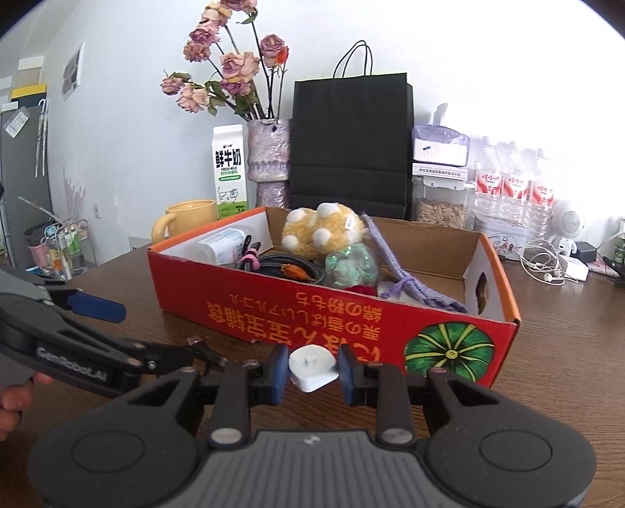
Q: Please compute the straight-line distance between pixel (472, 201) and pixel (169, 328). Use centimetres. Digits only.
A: 55
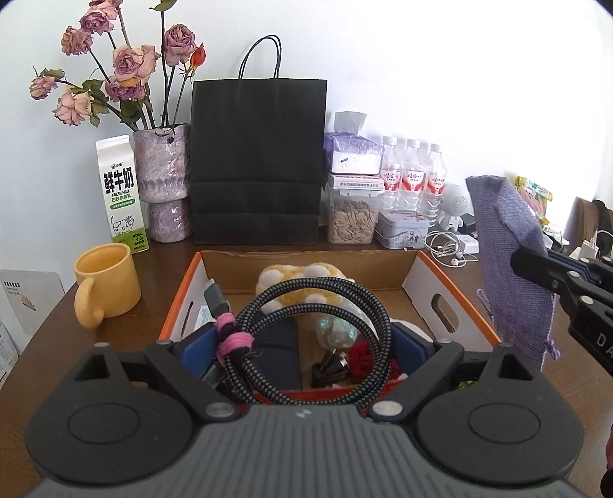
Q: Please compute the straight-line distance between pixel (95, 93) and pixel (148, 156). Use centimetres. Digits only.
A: 19
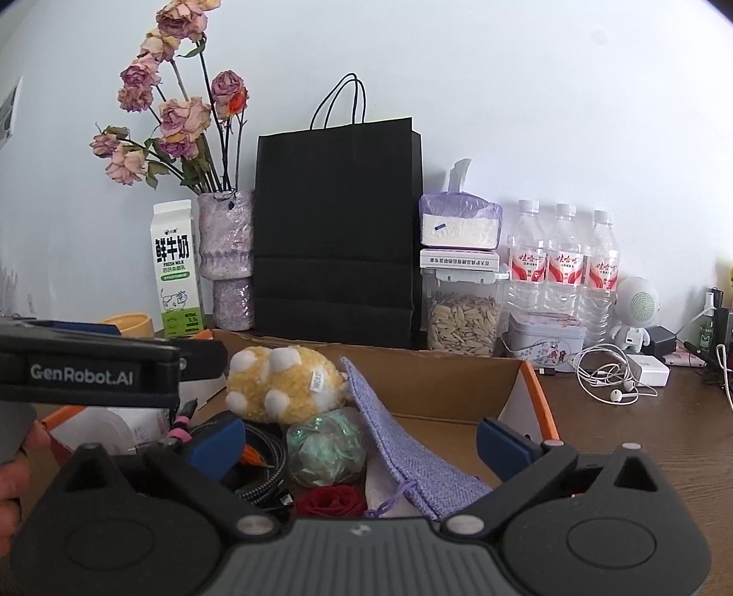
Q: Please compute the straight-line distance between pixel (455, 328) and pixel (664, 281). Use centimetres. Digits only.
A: 41
